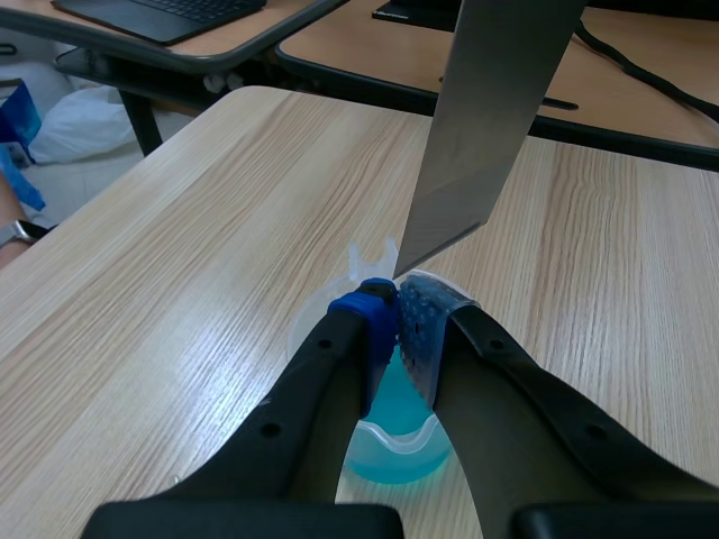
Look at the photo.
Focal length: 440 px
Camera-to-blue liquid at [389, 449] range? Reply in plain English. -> Looking through the camera, the blue liquid at [389, 449] is about 20.9 cm away.
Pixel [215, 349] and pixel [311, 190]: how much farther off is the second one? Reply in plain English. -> The extra depth of pixel [311, 190] over pixel [215, 349] is 12.0 cm.
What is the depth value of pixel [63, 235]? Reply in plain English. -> The distance from the camera to pixel [63, 235] comes out to 37.9 cm.
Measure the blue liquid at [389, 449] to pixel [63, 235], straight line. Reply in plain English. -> The distance separating the blue liquid at [389, 449] and pixel [63, 235] is roughly 34.2 cm.
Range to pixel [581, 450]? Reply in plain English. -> The camera depth at pixel [581, 450] is 6.3 cm.
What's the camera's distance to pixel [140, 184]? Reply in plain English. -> Pixel [140, 184] sits 42.8 cm from the camera.
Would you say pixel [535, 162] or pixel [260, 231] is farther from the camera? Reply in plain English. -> Between pixel [535, 162] and pixel [260, 231], the greater distance from the camera belongs to pixel [535, 162].
